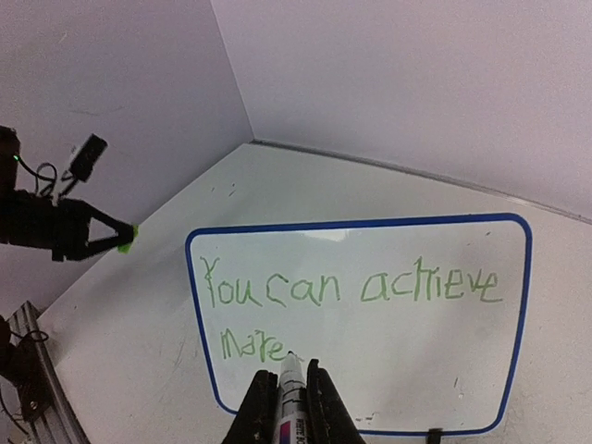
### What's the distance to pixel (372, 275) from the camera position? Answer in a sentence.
Pixel (372, 275) lies at roughly 23.8 centimetres from the camera.

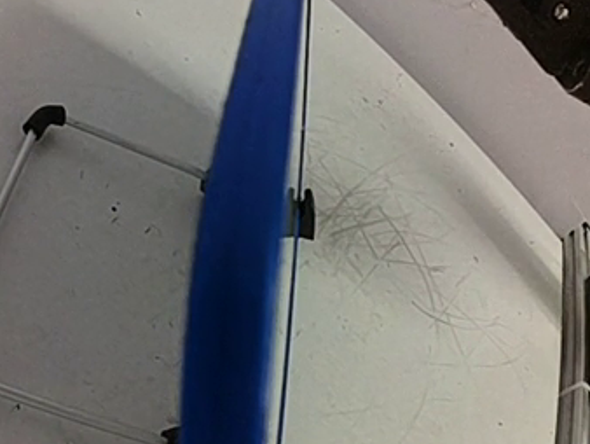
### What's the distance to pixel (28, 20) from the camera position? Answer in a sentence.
Pixel (28, 20) lies at roughly 33.4 centimetres from the camera.

